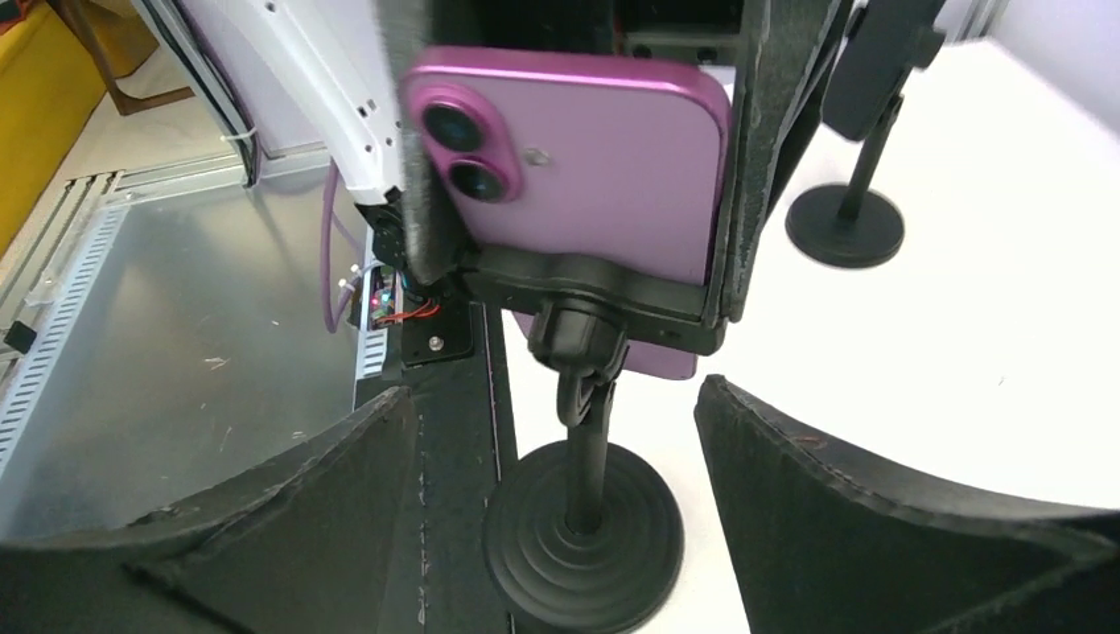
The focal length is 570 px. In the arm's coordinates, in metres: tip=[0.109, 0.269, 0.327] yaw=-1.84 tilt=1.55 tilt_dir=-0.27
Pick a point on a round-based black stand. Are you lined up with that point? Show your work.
Round-based black stand: at (585, 584)
Going straight down, the gripper lands at: (602, 614)
Error right in the image ≈ -0.010 m
Error up in the image ≈ 0.018 m
Image right, in the arm's axes = (cos(yaw), sin(yaw)) = (cos(-1.84), sin(-1.84)) = (-0.266, -0.964)
Image up, in the arm's axes = (-sin(yaw), cos(yaw)) = (0.964, -0.266)
Move = error right × image right + error up × image up = -0.010 × (-0.266, -0.964) + 0.018 × (0.964, -0.266) = (0.020, 0.005) m
Target = tip + move = (0.109, 0.269) + (0.020, 0.005) = (0.129, 0.274) m
Distance to move = √(0.020² + 0.005²) = 0.021 m
Lined up (within 0.02 m)? 0.021 ≥ 0.02, so no
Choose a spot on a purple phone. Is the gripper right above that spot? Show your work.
Purple phone: at (577, 139)
Going straight down, the gripper lands at: (602, 614)
Error right in the image ≈ 0.012 m, ignoring height (the point only appears left of the landing spot because of the viewpoint)
Error up in the image ≈ 0.022 m
Image right, in the arm's axes = (cos(yaw), sin(yaw)) = (cos(-1.84), sin(-1.84)) = (-0.266, -0.964)
Image up, in the arm's axes = (-sin(yaw), cos(yaw)) = (0.964, -0.266)
Move = error right × image right + error up × image up = 0.012 × (-0.266, -0.964) + 0.022 × (0.964, -0.266) = (0.018, -0.017) m
Target = tip + move = (0.109, 0.269) + (0.018, -0.017) = (0.127, 0.252) m
Distance to move = √(0.018² + (-0.017)²) = 0.025 m
Lined up (within 0.02 m)? 0.025 ≥ 0.02, so no
